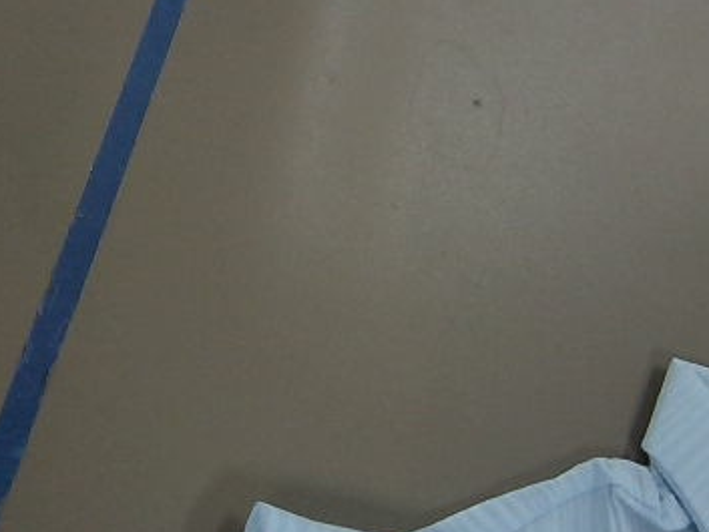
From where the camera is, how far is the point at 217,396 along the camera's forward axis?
29.1 centimetres

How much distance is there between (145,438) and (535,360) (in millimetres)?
142

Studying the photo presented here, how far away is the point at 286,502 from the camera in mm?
293

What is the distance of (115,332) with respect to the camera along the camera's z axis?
28.1 centimetres

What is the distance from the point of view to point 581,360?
0.349 m

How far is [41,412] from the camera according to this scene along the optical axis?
26.8cm

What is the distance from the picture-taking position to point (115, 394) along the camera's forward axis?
10.93 inches

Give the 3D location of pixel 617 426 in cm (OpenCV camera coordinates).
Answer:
(9.4, 5.7, 35.0)

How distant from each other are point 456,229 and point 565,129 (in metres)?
0.068

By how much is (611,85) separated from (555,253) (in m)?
0.080

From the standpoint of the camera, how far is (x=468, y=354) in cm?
33.1

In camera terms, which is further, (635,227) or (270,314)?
(635,227)

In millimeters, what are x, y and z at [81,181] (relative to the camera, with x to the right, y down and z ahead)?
(-86, -26, 286)

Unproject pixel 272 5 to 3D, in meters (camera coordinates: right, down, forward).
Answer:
(-0.029, -0.093, 0.328)

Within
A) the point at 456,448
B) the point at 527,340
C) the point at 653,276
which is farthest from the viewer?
the point at 653,276

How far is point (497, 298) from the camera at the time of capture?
34.0 centimetres

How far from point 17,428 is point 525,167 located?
0.204 meters

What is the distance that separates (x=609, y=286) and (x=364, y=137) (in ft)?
0.362

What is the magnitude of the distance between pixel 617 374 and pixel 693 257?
63 millimetres

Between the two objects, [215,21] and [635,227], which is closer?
[215,21]

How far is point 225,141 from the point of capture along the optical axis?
0.310 m

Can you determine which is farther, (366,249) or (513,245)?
(513,245)

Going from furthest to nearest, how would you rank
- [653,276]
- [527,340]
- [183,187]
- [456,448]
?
[653,276], [527,340], [456,448], [183,187]
